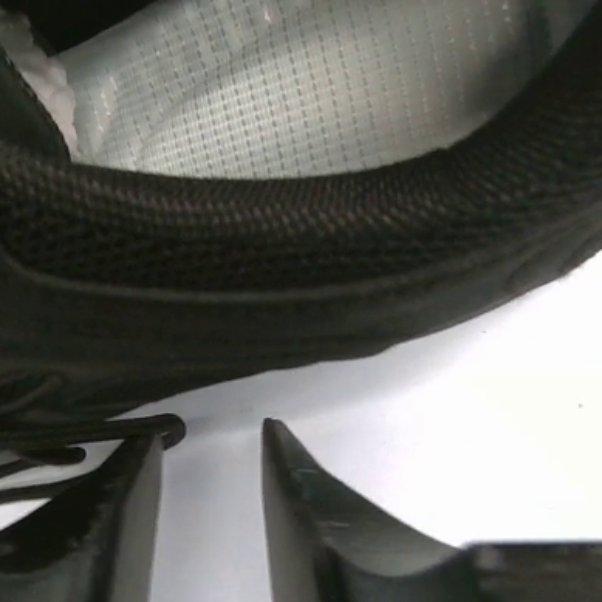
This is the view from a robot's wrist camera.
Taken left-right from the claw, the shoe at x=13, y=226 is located 2 centimetres to the left.
